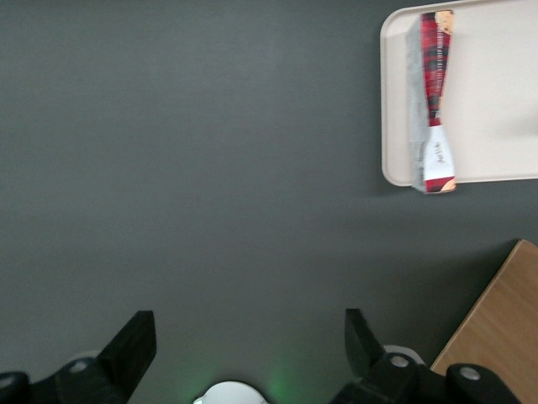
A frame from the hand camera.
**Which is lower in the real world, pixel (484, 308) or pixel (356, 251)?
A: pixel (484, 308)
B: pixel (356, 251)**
B

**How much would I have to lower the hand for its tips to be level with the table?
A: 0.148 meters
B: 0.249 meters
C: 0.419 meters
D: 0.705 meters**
C

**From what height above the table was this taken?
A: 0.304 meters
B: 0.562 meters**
B

